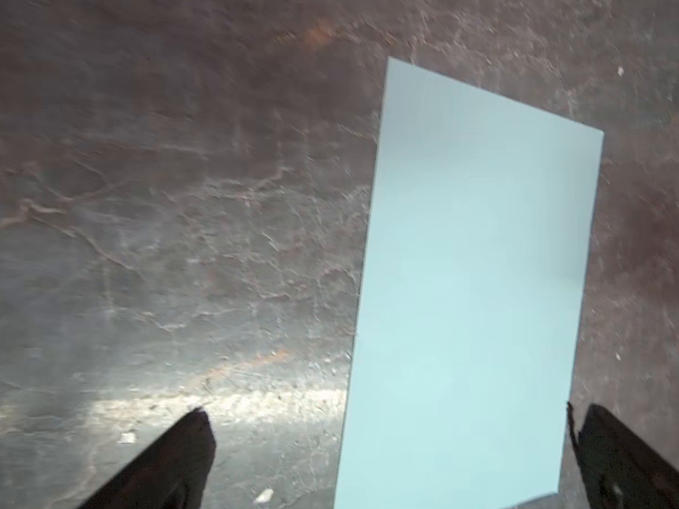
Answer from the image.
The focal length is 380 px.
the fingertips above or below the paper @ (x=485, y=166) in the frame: below
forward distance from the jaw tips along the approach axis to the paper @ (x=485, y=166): 19.3 centimeters
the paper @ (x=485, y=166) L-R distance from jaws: right by 6.6 centimeters
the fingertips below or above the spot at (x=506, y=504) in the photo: above
